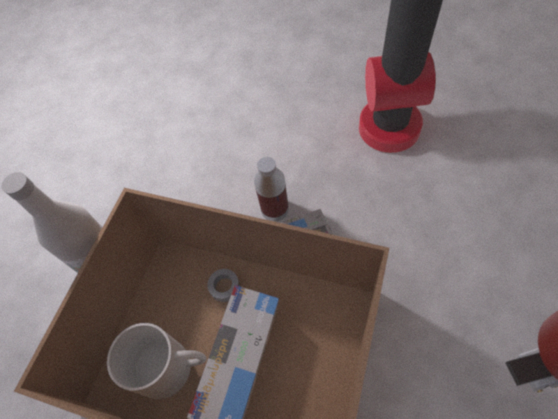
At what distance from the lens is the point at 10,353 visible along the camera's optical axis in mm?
728

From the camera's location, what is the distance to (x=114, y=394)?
0.679 meters

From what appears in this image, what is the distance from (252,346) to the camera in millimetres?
630

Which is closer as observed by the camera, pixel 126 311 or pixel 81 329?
pixel 81 329

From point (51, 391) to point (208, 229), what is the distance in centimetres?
30.8

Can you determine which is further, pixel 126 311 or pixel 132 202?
pixel 126 311

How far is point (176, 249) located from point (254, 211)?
15.7 cm

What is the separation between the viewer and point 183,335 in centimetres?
71.5

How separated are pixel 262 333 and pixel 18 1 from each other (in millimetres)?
1188

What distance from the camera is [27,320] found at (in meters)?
0.754

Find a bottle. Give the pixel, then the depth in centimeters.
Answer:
(271, 190), 71.7 centimeters

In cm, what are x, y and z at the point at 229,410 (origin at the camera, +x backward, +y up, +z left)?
(-59.0, -27.0, 6.7)

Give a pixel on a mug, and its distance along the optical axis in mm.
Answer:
[148, 360], 696 mm

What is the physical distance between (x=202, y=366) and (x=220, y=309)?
92 mm

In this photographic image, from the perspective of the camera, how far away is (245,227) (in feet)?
2.118

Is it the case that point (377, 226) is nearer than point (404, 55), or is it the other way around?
point (404, 55)

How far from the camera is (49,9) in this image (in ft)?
3.903

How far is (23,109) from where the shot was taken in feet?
3.312

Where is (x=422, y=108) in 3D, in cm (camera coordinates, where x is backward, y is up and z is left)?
(-90.7, 20.9, -29.7)
